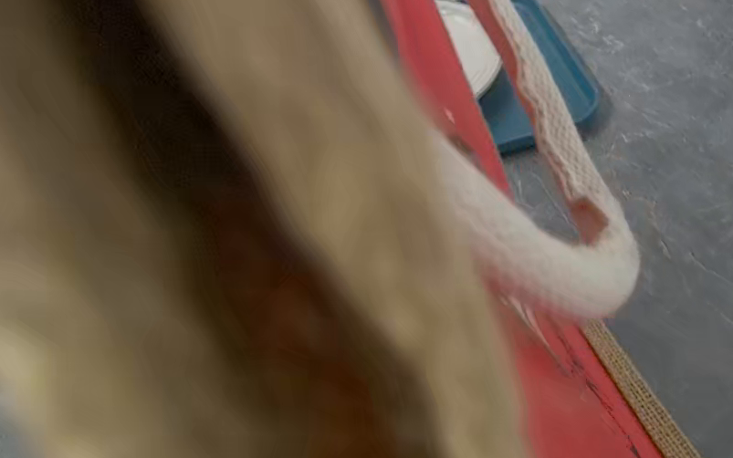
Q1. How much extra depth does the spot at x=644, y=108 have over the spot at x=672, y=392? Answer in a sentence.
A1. The spot at x=644, y=108 is 13.9 centimeters farther back.

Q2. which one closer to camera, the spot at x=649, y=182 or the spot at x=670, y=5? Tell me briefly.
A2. Going with the spot at x=649, y=182.

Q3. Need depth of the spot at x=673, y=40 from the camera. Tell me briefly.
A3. Around 46.6 centimeters.

